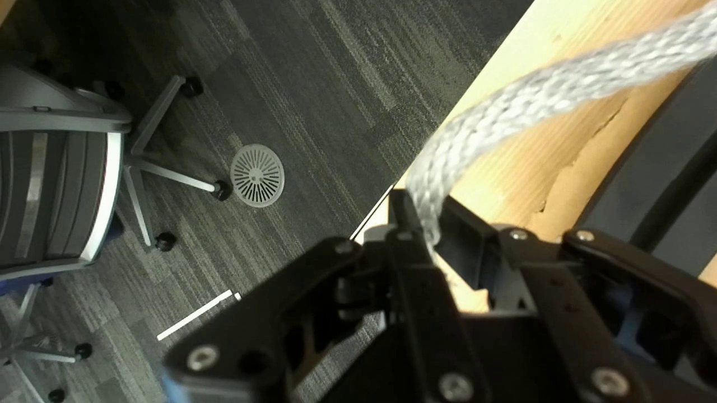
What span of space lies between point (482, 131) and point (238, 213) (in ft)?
4.96

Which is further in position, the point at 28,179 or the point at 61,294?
the point at 61,294

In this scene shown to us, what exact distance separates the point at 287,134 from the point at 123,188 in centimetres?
80.2

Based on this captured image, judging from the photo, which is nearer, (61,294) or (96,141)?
(96,141)

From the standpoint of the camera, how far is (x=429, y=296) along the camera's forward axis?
9.1 centimetres

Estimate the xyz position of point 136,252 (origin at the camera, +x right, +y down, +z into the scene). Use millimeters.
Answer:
(-983, 215, 1810)

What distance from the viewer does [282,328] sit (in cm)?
9.0

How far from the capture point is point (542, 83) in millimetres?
137

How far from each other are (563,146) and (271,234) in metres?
1.32

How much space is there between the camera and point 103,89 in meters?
1.65

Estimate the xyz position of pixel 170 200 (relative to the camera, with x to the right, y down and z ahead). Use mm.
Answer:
(-779, -15, 1688)

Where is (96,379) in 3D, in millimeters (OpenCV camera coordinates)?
(-1307, 873, 2039)

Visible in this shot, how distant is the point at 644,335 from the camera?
101 millimetres

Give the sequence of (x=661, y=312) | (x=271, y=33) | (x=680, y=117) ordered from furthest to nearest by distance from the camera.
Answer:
(x=271, y=33), (x=680, y=117), (x=661, y=312)

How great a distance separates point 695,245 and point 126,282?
6.827 feet

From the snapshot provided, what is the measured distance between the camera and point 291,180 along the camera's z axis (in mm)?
1463

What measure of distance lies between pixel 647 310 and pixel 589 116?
9.58 inches

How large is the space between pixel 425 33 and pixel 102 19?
1342 millimetres

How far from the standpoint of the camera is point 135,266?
5.988 feet

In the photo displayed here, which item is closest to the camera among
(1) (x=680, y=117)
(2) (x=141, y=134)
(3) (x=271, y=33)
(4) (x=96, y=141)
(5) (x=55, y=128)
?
(1) (x=680, y=117)

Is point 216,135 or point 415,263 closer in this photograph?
point 415,263

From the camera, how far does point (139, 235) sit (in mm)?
1786

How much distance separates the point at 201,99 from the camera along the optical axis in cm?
155.0
